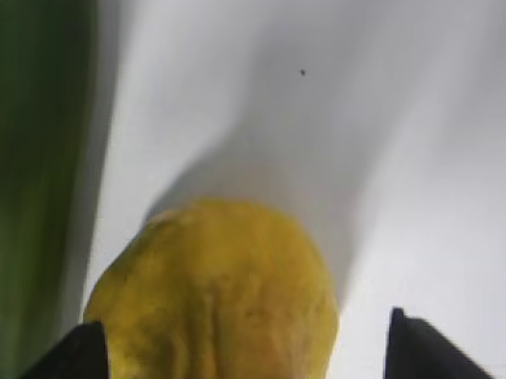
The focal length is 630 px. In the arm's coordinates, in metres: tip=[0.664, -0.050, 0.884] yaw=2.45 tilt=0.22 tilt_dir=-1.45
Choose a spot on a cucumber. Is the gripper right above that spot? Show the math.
Cucumber: at (3, 110)
Where the gripper would land: (267, 290)
Offset right in the image: about -0.071 m
Offset up in the image: about 0.041 m
Image right, in the arm's axes = (cos(yaw), sin(yaw)) = (cos(2.45), sin(2.45)) = (-0.770, 0.638)
Image up, in the arm's axes = (-sin(yaw), cos(yaw)) = (-0.638, -0.770)
Move = offset right * image right + offset up * image up = -0.071 * (-0.770, 0.638) + 0.041 * (-0.638, -0.770) = (0.029, -0.077) m
Goal = tip + move = (0.664, -0.050) + (0.029, -0.077) = (0.693, -0.127) m
Distance to move = sqrt(0.029^2 + (-0.077)^2) = 0.082 m
Lined up (within 0.02 m)? 0.082 >= 0.02, so no
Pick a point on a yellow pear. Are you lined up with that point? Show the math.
Yellow pear: at (216, 309)
Where the gripper would land: (267, 290)
Offset right in the image: about -0.011 m
Offset up in the image: about -0.003 m
Image right, in the arm's axes = (cos(yaw), sin(yaw)) = (cos(2.45), sin(2.45)) = (-0.770, 0.638)
Image up, in the arm's axes = (-sin(yaw), cos(yaw)) = (-0.638, -0.770)
Move = offset right * image right + offset up * image up = -0.011 * (-0.770, 0.638) + (-0.003) * (-0.638, -0.770) = (0.010, -0.005) m
Goal = tip + move = (0.664, -0.050) + (0.010, -0.005) = (0.674, -0.055) m
Distance to move = sqrt(0.010^2 + (-0.005)^2) = 0.011 m
Lined up (within 0.02 m)? 0.011 < 0.02, so yes
